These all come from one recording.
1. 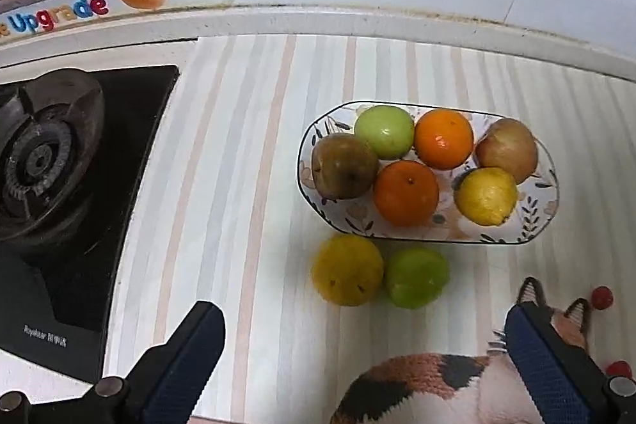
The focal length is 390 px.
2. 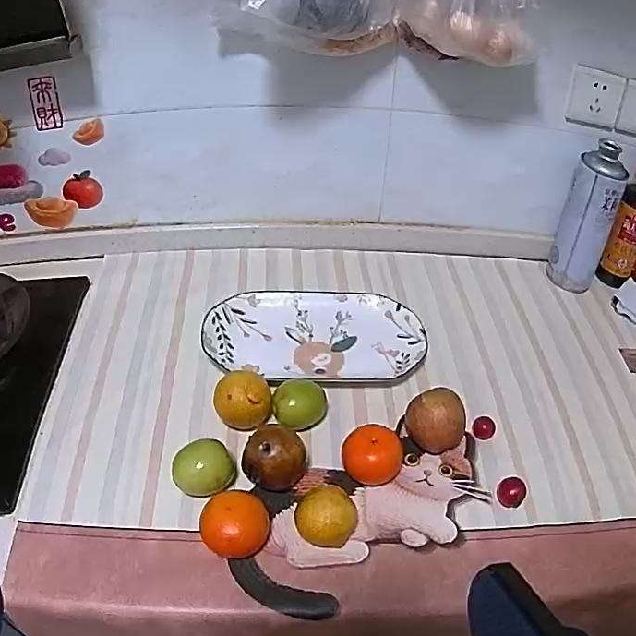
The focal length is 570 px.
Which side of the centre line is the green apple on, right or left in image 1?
Right.
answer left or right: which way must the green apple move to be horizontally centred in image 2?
Right.
